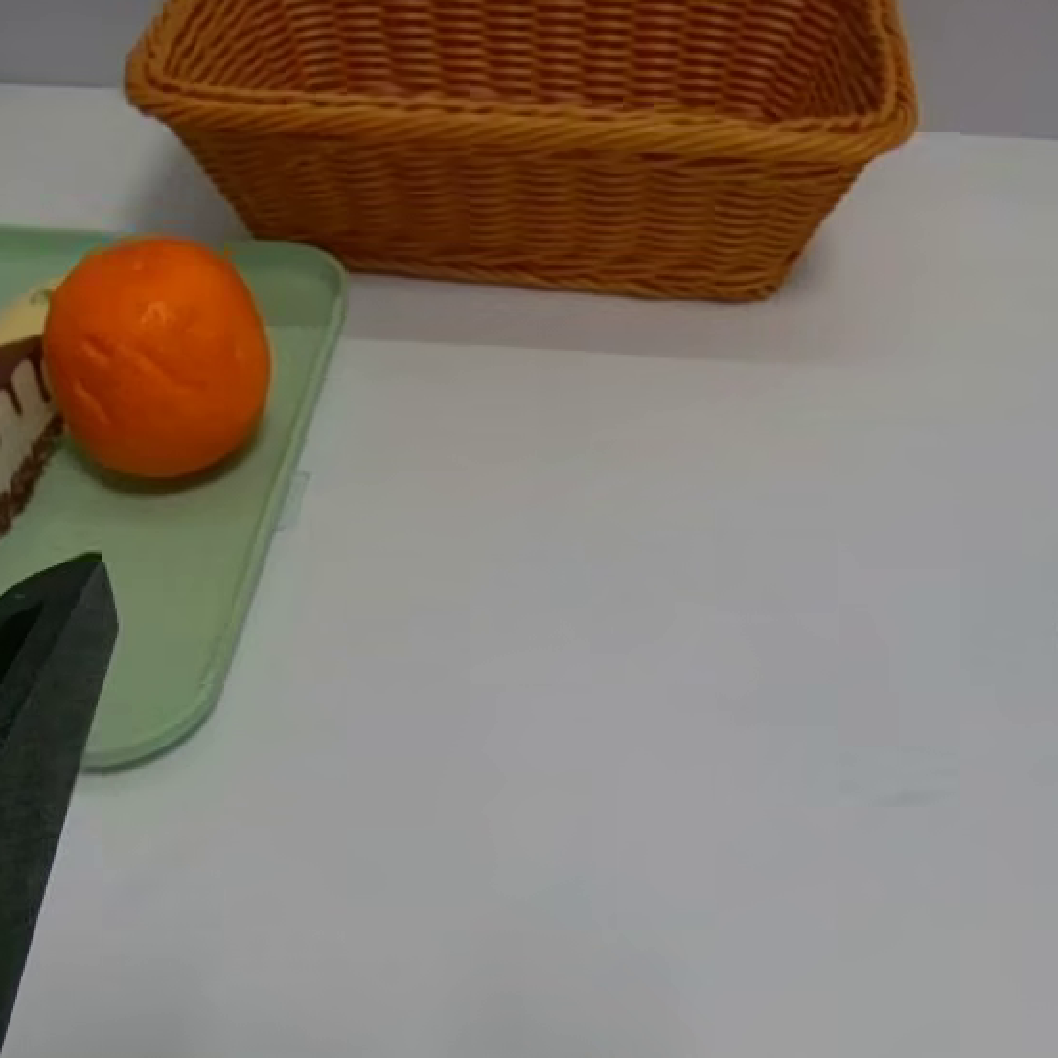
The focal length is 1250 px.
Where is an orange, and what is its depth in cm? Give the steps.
Pixel: (158, 357)
Edge pixels: (123, 243), (193, 472)
Apparent size = √((193 - 123)² + (472 - 243)²) = 239 px
True size ≈ 7.4 cm
Depth = focal length × true size / apparent size = 1250 × 7.4 / 239 = 38.7 cm
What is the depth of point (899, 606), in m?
0.395
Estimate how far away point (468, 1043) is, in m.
0.297
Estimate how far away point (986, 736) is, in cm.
36.0
